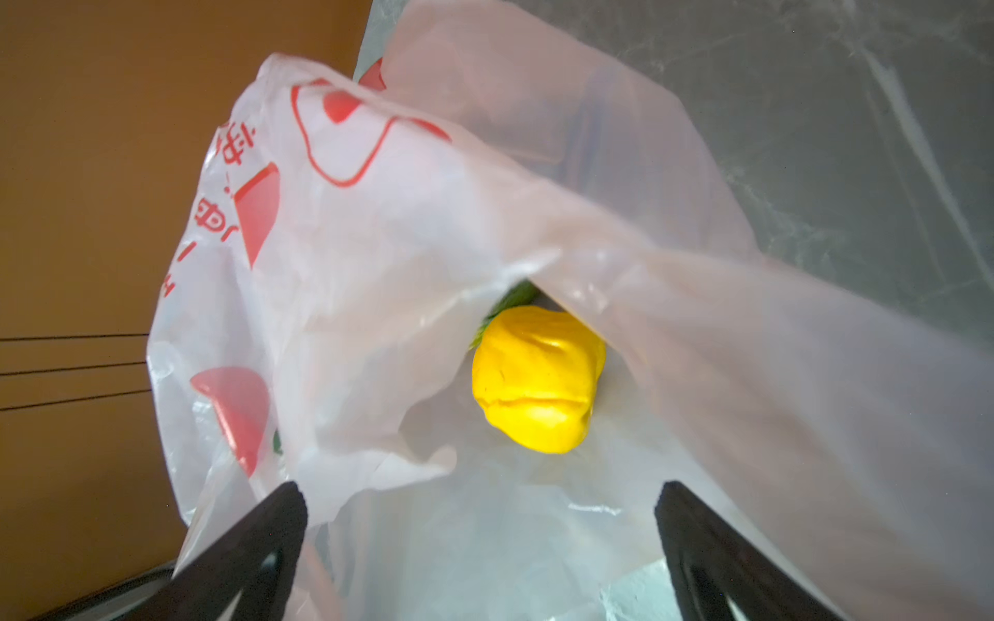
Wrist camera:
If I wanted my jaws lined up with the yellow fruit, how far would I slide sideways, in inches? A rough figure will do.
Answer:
1 to the right
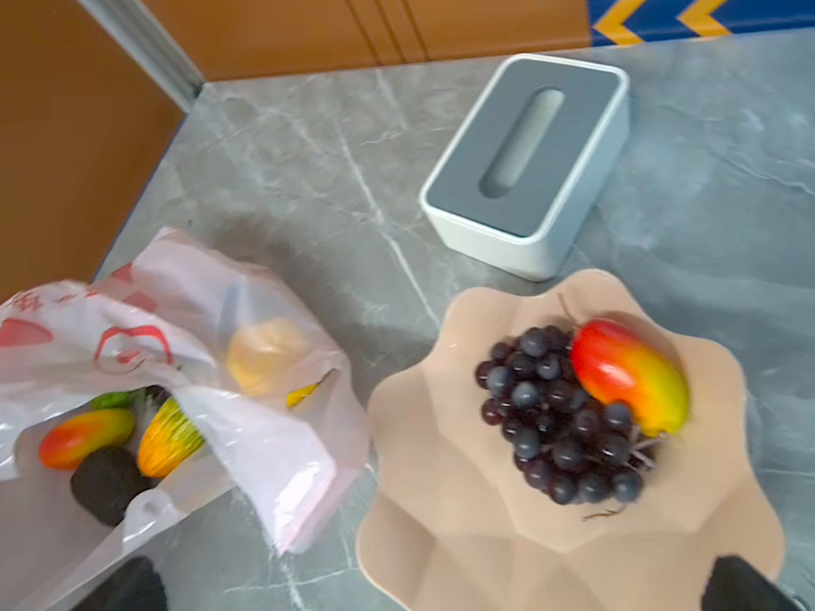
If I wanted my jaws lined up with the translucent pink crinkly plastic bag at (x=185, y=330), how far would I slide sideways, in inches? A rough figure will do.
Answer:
8 to the left
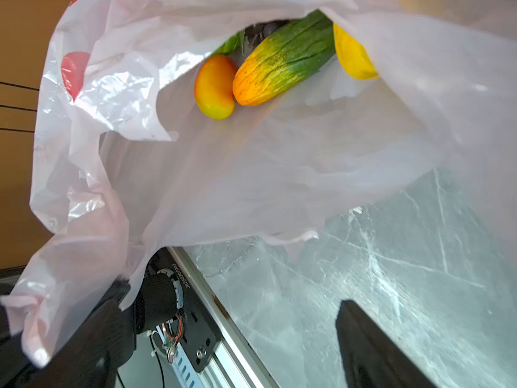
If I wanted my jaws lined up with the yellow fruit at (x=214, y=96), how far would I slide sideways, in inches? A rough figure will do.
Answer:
1 to the left
